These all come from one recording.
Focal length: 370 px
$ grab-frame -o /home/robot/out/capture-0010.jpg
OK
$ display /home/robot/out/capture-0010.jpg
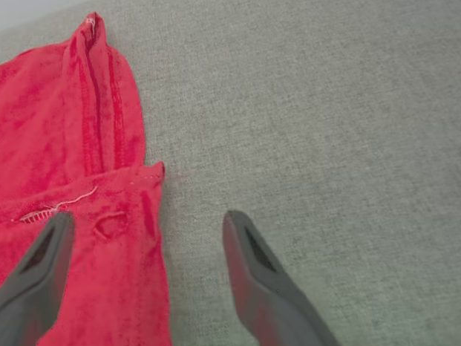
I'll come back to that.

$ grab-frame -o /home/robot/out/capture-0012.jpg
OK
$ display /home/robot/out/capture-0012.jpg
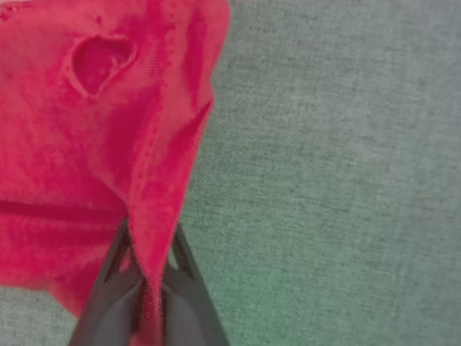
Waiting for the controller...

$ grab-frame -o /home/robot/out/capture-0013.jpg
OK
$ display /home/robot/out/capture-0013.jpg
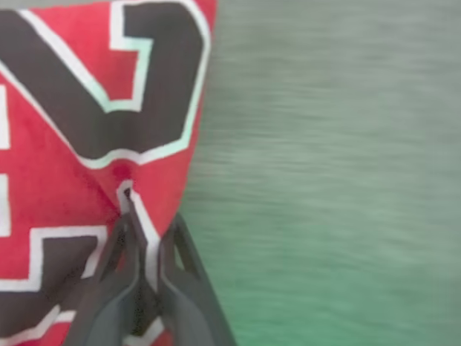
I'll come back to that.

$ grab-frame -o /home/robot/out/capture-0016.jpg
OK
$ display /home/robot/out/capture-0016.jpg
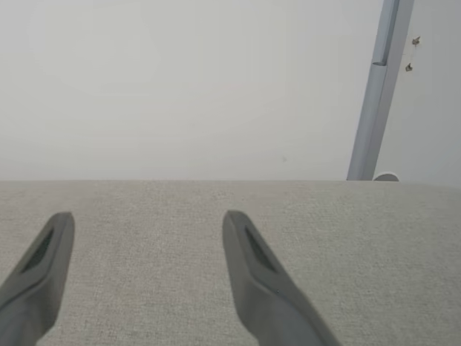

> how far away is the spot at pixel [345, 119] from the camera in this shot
624 mm
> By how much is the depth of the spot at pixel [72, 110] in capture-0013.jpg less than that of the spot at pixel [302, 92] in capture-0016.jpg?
506 mm
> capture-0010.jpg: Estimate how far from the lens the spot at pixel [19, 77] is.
236 mm
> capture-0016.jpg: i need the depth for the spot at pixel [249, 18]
529 mm
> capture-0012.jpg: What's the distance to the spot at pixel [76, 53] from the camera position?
92 mm
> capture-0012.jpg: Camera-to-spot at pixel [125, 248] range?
84 mm
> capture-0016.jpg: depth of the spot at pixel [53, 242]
86 mm
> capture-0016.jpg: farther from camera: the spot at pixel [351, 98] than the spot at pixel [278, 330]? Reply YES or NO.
YES
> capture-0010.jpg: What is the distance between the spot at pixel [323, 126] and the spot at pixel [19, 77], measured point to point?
203 mm
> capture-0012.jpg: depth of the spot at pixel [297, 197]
116 mm
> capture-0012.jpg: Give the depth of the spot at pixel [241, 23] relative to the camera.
108 mm
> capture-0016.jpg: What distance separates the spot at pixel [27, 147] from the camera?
578 mm
